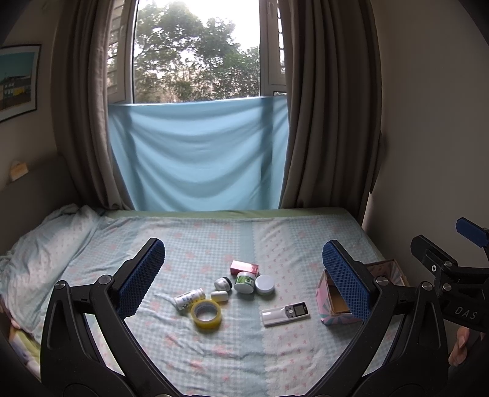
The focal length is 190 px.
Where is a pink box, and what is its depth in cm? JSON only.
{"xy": [244, 267], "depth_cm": 66.3}
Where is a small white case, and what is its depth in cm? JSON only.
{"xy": [219, 296], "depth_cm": 55.7}
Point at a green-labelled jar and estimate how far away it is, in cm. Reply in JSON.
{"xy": [244, 282], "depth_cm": 57.7}
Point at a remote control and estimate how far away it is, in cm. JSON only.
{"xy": [285, 313], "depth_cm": 50.0}
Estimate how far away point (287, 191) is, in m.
1.075
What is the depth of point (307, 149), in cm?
96.1
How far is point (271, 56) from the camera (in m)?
0.923
